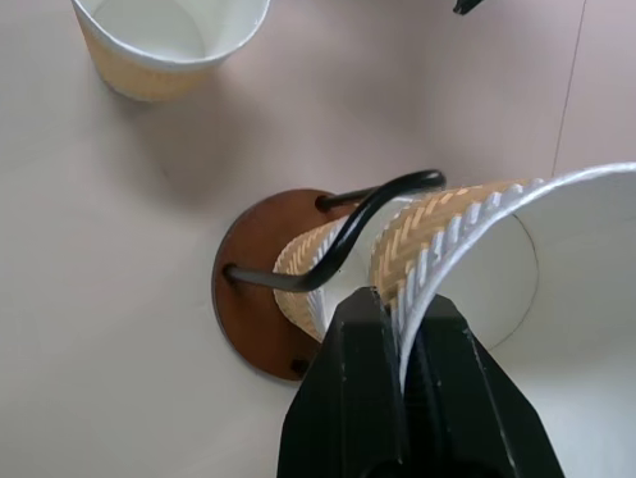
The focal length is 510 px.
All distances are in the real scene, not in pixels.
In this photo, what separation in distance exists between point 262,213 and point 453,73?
168 millimetres

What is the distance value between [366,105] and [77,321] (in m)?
0.198

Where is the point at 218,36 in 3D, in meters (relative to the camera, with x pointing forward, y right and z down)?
(0.245, -0.048, -0.097)

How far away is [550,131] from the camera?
0.377 meters

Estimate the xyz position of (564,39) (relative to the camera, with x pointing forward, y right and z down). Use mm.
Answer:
(386, 192, -155)

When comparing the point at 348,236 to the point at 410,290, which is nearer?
the point at 410,290

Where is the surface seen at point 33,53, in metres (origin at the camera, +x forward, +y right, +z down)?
(0.234, -0.129, -0.085)

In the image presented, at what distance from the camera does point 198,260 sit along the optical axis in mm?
263

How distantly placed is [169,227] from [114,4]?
0.363 feet

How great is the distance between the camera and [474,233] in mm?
74

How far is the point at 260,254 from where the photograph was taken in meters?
0.266

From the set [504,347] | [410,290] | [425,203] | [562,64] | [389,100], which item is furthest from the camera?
[562,64]

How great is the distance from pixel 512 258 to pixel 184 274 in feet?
0.567

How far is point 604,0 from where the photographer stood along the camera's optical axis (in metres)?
0.409

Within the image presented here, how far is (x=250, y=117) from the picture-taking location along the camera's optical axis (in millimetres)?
275

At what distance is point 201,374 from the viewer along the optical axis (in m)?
0.263

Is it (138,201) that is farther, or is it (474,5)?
(138,201)

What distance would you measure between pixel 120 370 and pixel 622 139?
41.7 centimetres

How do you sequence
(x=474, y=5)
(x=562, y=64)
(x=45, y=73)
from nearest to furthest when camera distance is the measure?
1. (x=474, y=5)
2. (x=45, y=73)
3. (x=562, y=64)

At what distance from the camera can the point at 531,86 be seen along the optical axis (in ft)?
1.212

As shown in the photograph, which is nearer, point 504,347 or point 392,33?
point 504,347

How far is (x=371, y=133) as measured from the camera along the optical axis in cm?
30.8

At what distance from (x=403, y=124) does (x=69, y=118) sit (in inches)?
7.41
